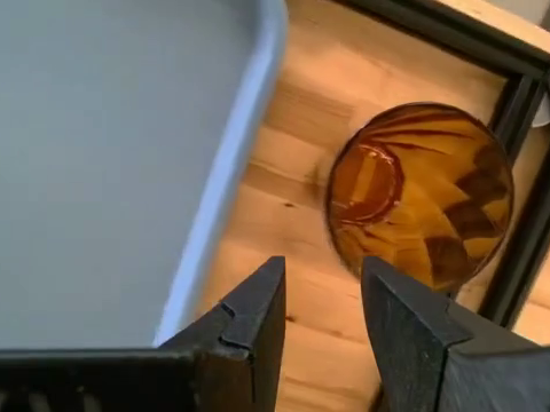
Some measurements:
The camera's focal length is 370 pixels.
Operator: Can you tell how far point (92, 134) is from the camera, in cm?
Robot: 25.7 cm.
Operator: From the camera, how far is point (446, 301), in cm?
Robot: 7.4 cm.
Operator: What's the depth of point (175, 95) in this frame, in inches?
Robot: 10.0 in.
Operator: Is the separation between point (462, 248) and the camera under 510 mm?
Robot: Yes.
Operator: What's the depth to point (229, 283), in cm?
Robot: 28.1 cm.
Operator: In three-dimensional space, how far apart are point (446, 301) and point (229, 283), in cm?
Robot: 22.1 cm.
